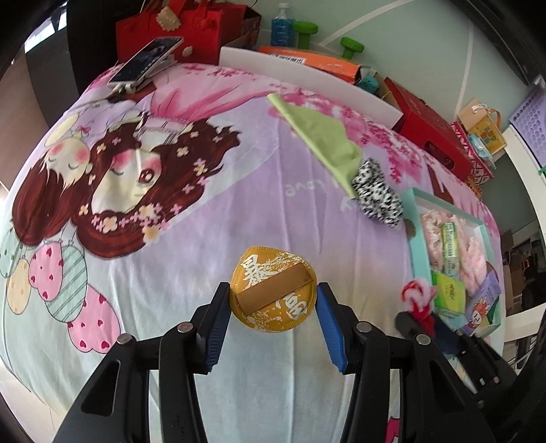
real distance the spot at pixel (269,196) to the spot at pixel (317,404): 7.9 in
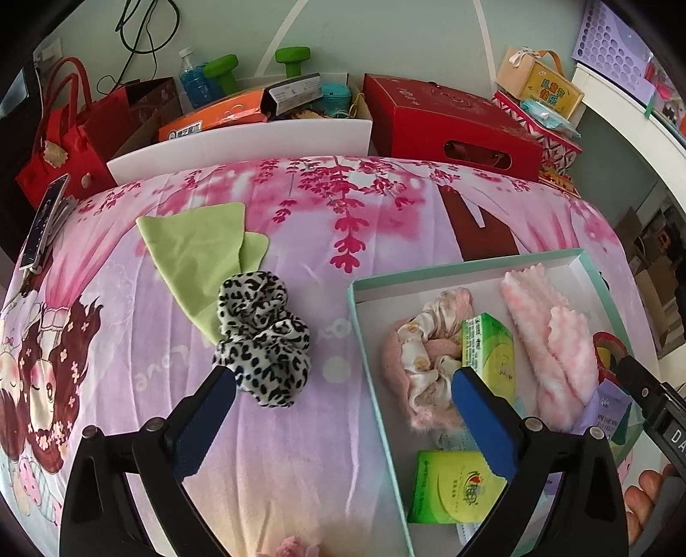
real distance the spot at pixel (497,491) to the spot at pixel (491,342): 3.7 in
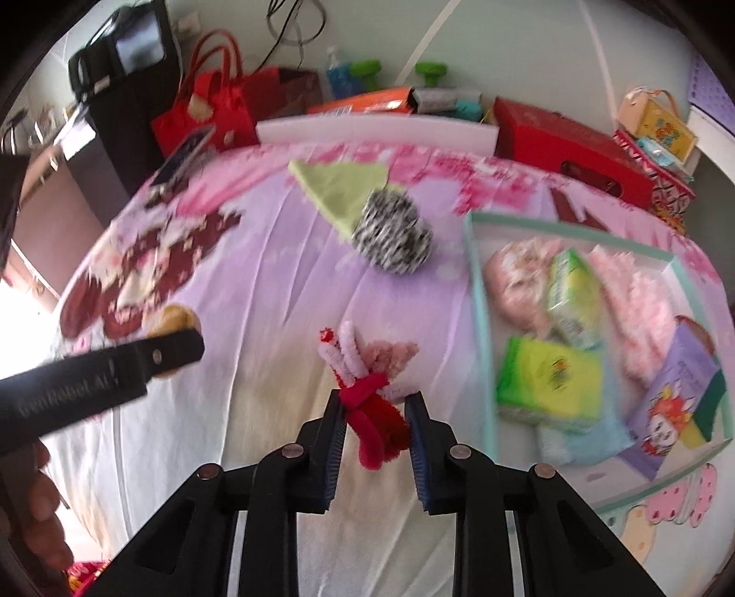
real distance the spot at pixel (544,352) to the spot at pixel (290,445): 5.6 in
